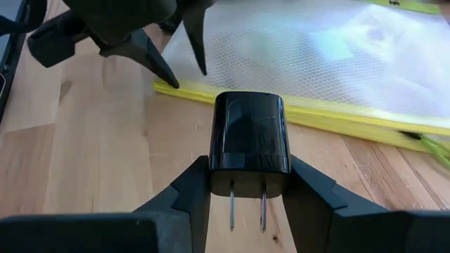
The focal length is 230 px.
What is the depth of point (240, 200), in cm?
18.6
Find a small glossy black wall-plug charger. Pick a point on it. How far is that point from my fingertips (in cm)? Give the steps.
Where the fingertips would meet: at (248, 165), depth ≈ 10.9 cm
Small glossy black wall-plug charger: at (249, 151), depth ≈ 8.2 cm
Forward = object depth - fingertip depth = 8.2 - 10.9 = -2.7 cm
Right of the fingertips ≈ -0.2 cm
Down from the fingertips ≈ -1.0 cm
Distance = sqrt(forward^2 + right^2 + down^2) = sqrt((-2.7)^2 + (-0.2)^2 + (-1.0)^2) = 2.9 cm
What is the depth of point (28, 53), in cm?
27.3
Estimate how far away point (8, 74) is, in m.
0.250
